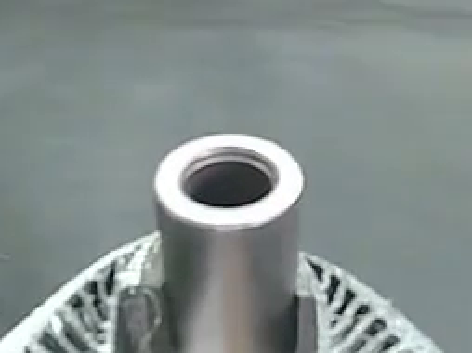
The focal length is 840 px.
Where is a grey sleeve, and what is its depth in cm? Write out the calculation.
Pixel: (229, 262)
Edges: (162, 270), (298, 273)
Apparent size = sqrt((298 - 162)**2 + (273 - 270)**2) = 136 px
Real size ~ 1.9 cm
Distance = focal length * real size / apparent size = 840 * 1.9 / 136 = 11.7 cm
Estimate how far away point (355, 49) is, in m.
0.378
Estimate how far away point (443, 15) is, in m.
0.400
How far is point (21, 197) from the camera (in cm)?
30.7
